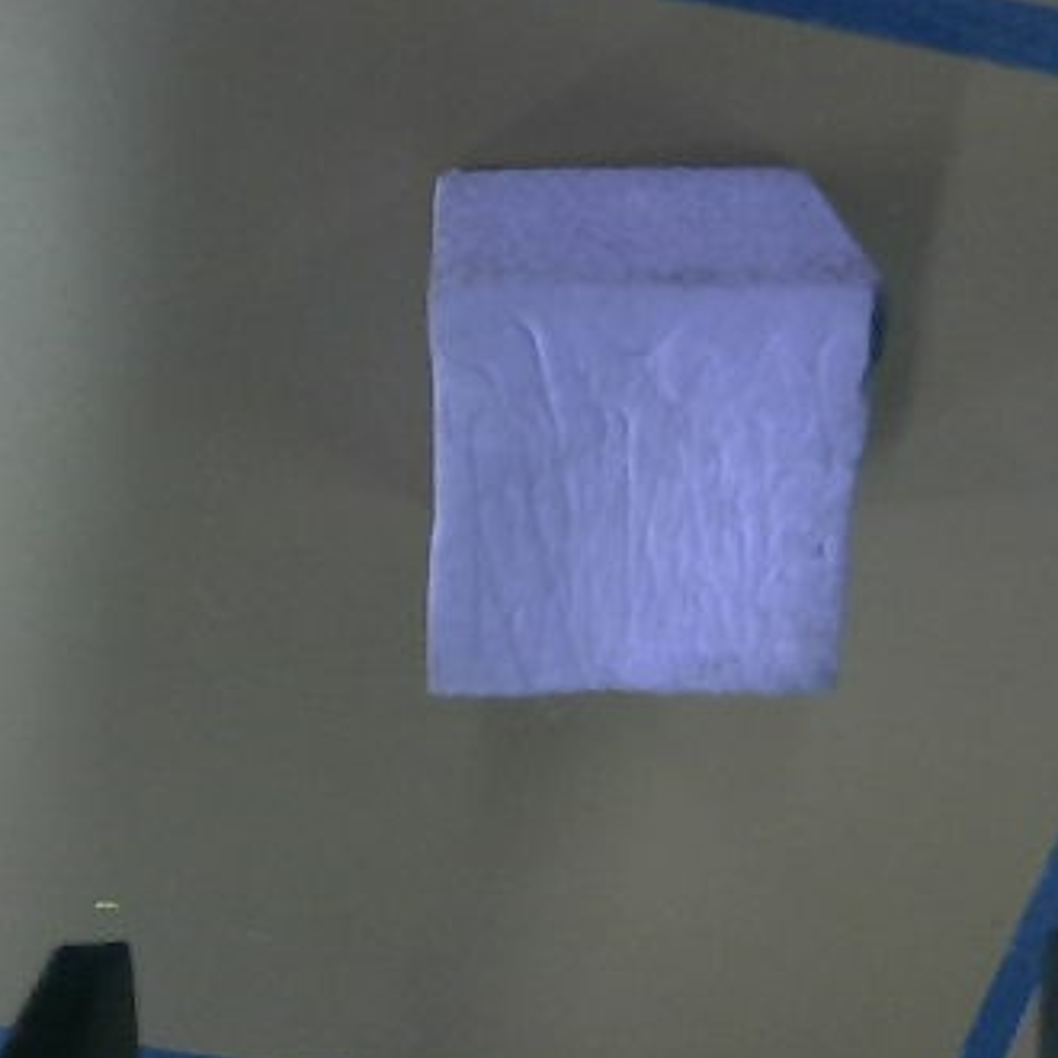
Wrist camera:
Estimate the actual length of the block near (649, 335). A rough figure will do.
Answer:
0.08 m
